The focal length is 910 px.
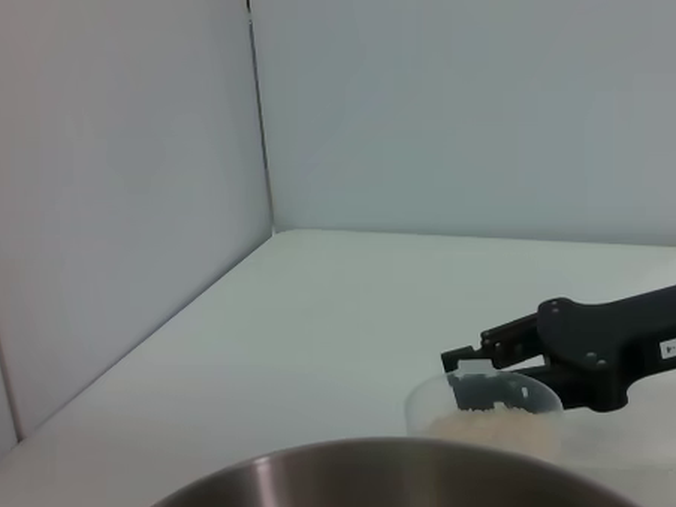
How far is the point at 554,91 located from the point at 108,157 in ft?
1.250

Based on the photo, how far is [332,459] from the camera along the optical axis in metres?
0.372

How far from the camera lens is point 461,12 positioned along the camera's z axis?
2.570 feet

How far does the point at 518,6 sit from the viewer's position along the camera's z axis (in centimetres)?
76.8

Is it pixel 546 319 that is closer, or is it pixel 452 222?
pixel 546 319

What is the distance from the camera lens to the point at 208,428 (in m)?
0.566

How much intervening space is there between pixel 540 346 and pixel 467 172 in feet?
1.230

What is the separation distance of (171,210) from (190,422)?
0.203 m

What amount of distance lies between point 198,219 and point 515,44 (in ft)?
0.997

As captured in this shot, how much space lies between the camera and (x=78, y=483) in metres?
0.522

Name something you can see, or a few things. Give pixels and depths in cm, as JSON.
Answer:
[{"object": "cup", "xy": [485, 416], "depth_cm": 44.4}]

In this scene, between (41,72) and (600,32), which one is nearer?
(41,72)

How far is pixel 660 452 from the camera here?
20.02 inches

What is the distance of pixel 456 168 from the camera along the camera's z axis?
32.88 inches

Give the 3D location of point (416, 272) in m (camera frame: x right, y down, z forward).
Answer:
(0.066, 0.016, 0.771)

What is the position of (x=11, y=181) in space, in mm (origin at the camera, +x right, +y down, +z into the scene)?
(-196, -43, 540)

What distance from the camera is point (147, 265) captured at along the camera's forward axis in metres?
0.689

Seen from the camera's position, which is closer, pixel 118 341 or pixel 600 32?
pixel 118 341
